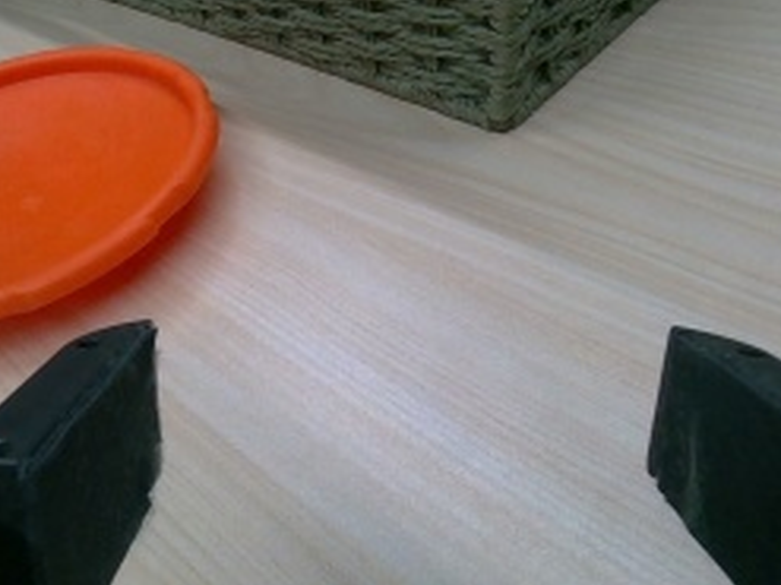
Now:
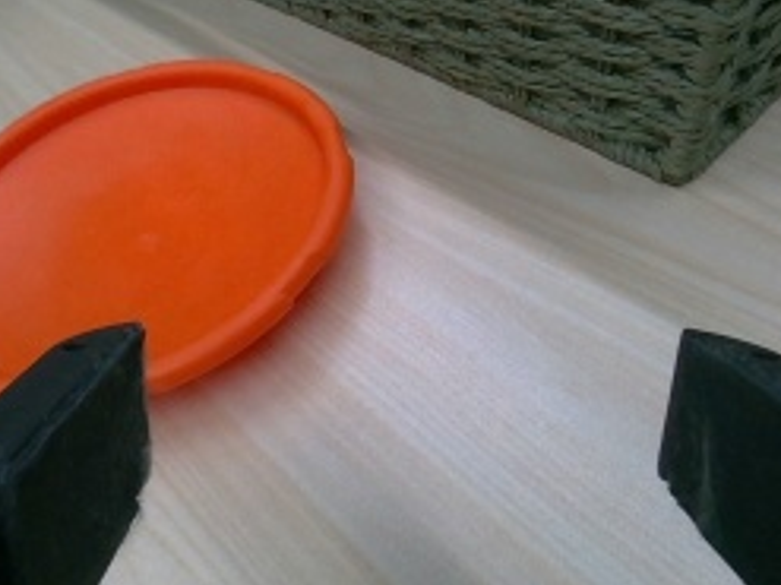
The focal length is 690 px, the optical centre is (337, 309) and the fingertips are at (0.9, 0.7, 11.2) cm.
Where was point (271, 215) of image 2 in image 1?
[144, 170]
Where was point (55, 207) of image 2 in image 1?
out of view
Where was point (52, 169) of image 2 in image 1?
out of view
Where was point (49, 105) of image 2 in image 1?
out of view
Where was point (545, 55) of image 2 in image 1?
[384, 26]
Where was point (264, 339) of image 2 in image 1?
[131, 266]
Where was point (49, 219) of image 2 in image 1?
out of view
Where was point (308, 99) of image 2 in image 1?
[180, 72]
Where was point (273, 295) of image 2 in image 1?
[138, 220]
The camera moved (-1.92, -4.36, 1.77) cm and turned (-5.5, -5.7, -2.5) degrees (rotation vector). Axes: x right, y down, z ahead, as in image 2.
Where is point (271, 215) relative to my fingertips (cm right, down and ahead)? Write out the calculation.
Same point in image 1: (144, 170)
Lens distortion: small
Without the rotation = (144, 170) rotated by (5.5, 5.7, 2.5) degrees = (220, 97)
Shift in y = 97 - 215 = -118 px
Pixels from centre = 97 - 309 = -212 px
Depth = (focal length · move down - pixels from centre · move ahead) / shift = (690 · (-4.36) - (-212) · 1.77) / (-118) = (-3008.4 - (-375.24)) / (-118) = -2633.16 / (-118) = 22.3 cm
Right of the camera = (x - centre x) · depth / focal length = (271 - 337) · 22.3 / 690 = -2.1 cm
Down from the camera = (y - centre y) · depth / focal length = (215 - 309) · 22.3 / 690 = -3.0 cm
Offset = (right, down, depth) - fingertips = (-2.1, -3.0, 22.3) - (0.9, 0.7, 11.2) = (-3.0, -3.7, 11.1) cm
Between the fingers? no
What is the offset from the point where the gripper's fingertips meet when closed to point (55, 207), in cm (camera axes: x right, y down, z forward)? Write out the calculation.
Same point in image 1: out of view, so can't triangulate
Depth by eye ≈ 24.4 cm
Right of the camera = (x - centre x) · depth / focal length = (55 - 337) · 24.4 / 690 = -10.0 cm
Down from the camera = (y - centre y) · depth / focal length = (207 - 309) · 24.4 / 690 = -3.6 cm
Offset = (right, down, depth) - fingertips = (-10.0, -3.6, 24.4) - (0.9, 0.7, 11.2) = (-10.9, -4.3, 13.2) cm
Between the fingers? no
